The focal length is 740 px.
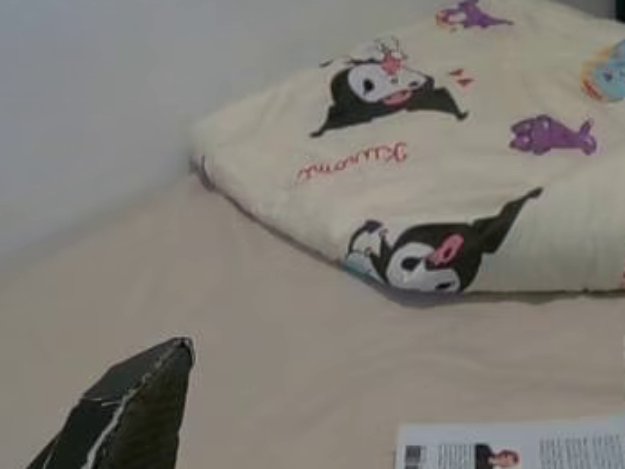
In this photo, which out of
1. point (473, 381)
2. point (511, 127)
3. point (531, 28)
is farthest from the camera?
point (531, 28)

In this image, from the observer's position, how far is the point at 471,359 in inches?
27.49

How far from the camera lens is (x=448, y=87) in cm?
107.2

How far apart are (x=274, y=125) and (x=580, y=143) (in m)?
0.424

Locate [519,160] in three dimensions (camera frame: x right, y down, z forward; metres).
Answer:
(0.248, -0.089, 0.883)

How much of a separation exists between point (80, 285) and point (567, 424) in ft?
2.001

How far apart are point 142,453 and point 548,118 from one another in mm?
933

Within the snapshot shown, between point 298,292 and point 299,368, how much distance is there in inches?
4.87

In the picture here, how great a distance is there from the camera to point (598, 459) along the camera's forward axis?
54.1 cm

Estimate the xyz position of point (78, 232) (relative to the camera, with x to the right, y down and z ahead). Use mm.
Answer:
(-318, -2, 1040)

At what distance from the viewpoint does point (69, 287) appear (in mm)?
937

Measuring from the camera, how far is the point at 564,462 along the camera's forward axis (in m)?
0.548

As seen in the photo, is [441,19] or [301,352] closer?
[301,352]

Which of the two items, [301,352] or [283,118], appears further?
[283,118]

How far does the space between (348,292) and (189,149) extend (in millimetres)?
401

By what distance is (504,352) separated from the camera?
69.6 cm

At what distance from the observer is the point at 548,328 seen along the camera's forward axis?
2.326 ft

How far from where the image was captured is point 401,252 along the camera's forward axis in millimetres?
787

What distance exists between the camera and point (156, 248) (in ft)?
3.193

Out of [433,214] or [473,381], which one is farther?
[433,214]

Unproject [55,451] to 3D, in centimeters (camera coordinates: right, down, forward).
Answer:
(-2.8, 2.4, 8.3)

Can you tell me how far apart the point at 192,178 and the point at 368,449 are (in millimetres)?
589

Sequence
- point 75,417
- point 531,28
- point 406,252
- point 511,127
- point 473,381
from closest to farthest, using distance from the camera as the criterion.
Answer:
point 75,417
point 473,381
point 406,252
point 511,127
point 531,28
